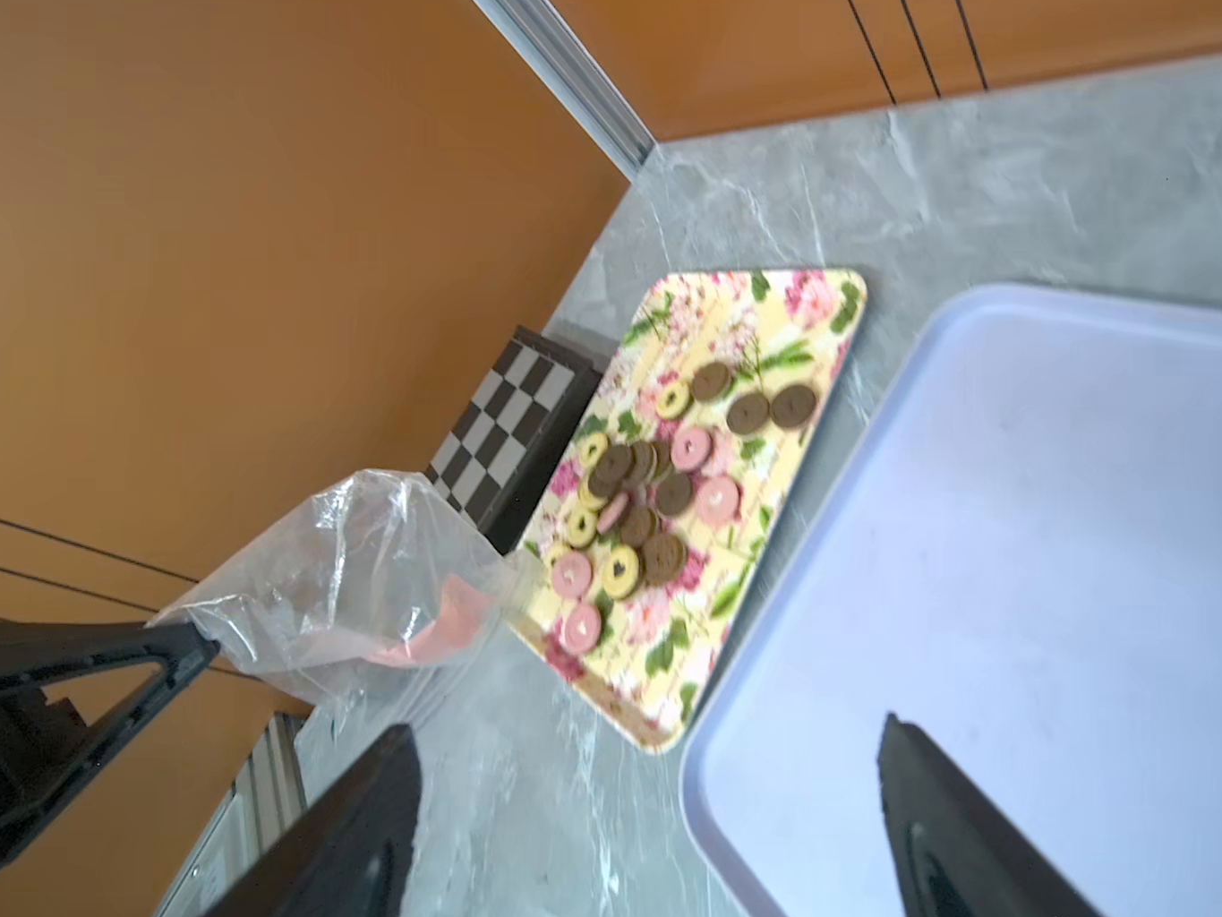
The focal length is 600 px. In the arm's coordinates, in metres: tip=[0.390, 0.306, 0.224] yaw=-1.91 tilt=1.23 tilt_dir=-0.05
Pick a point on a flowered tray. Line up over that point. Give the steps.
Flowered tray: pixel (773, 323)
Spot straight below the gripper: (1007, 858)
Gap right in the picture: about -0.057 m
Gap up in the picture: about 0.300 m
Picture right, in the arm's axes = (cos(yaw), sin(yaw)) = (cos(-1.91), sin(-1.91)) = (-0.333, -0.943)
Picture up, in the arm's axes = (-sin(yaw), cos(yaw)) = (0.943, -0.333)
Move = gap right * picture right + gap up * picture up = -0.057 * (-0.333, -0.943) + 0.300 * (0.943, -0.333) = (0.302, -0.046) m
Target = tip + move = (0.390, 0.306) + (0.302, -0.046) = (0.692, 0.260) m
Distance to move = sqrt(0.302^2 + (-0.046)^2) = 0.305 m
Lined up already (within 0.02 m)? 0.305 >= 0.02, so no
